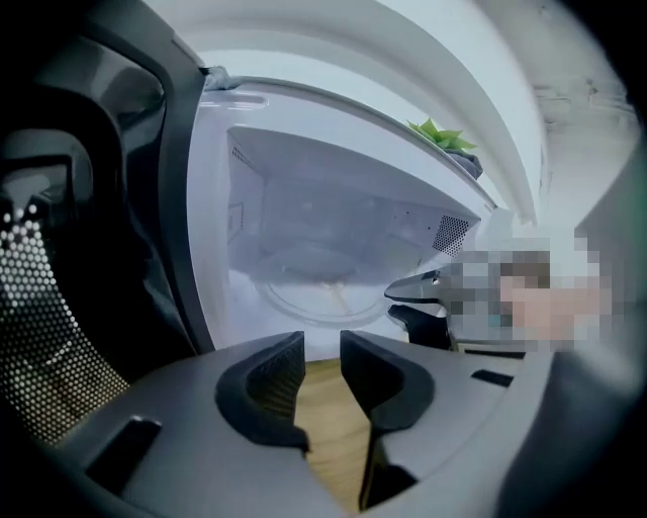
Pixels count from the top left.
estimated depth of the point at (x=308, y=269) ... 295 mm
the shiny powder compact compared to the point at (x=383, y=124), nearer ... not in view
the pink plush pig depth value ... no pink plush pig in view
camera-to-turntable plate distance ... 244 mm
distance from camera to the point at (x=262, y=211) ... 313 mm
